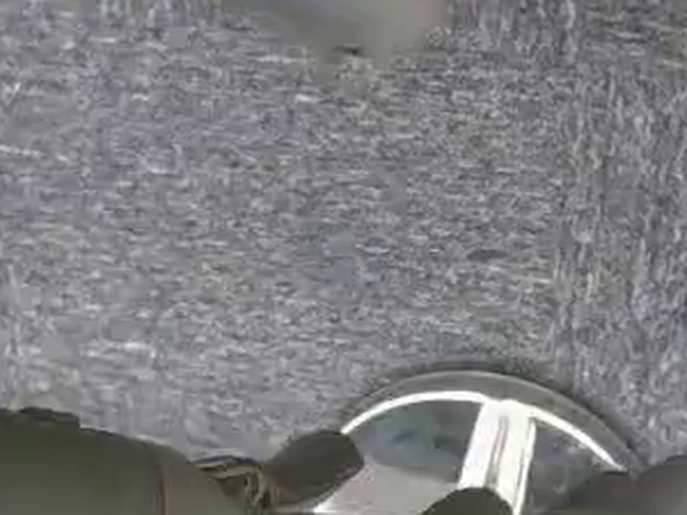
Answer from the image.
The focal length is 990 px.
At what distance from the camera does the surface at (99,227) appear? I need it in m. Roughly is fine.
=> Roughly 0.93 m.
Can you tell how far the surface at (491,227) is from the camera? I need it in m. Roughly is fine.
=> Roughly 0.79 m.
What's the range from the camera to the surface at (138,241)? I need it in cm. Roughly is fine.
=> Roughly 92 cm.
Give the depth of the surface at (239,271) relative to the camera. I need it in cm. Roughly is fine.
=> Roughly 90 cm.
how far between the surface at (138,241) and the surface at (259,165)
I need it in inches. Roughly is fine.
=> Roughly 6 in.
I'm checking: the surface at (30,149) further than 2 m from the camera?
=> No.
